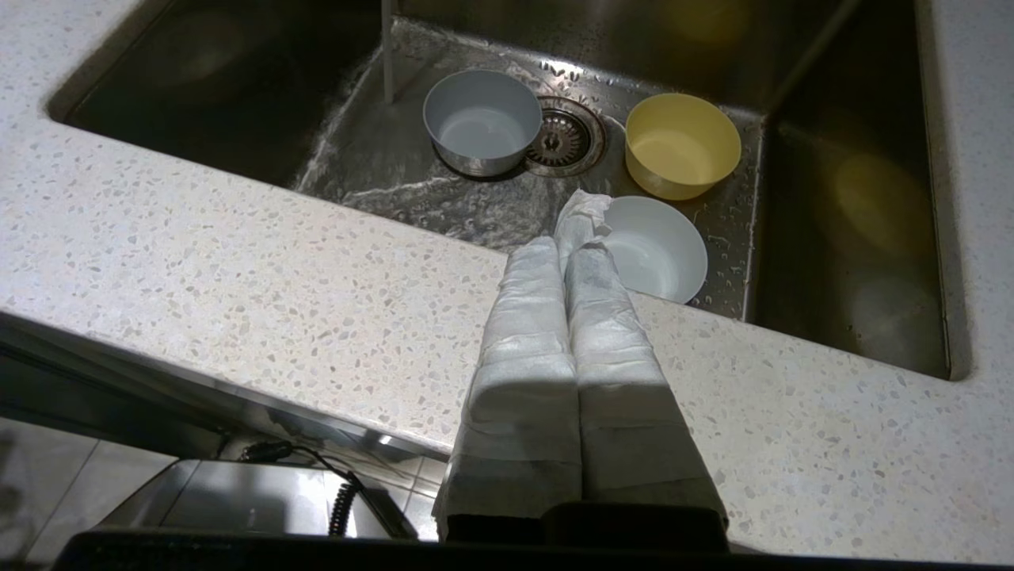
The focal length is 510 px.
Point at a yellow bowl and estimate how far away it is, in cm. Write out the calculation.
Location: (681, 132)
Endpoints: (626, 147), (740, 147)
Apparent size = 740 - 626 = 114 px
Physical size ≈ 11.4 cm
Distance = focal length * physical size / apparent size = 510 * 11.4 / 114 = 51.0 cm
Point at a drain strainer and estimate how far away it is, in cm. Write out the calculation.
Location: (565, 151)
Endpoints: (539, 133), (603, 148)
Apparent size = sqrt((603 - 539)^2 + (148 - 133)^2) = 66 px
Physical size ≈ 7.3 cm
Distance = focal length * physical size / apparent size = 510 * 7.3 / 66 = 56.4 cm
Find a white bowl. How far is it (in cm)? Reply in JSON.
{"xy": [653, 240], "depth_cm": 49.6}
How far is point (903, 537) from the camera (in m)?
0.198
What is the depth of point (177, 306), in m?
0.226
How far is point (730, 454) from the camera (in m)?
0.210
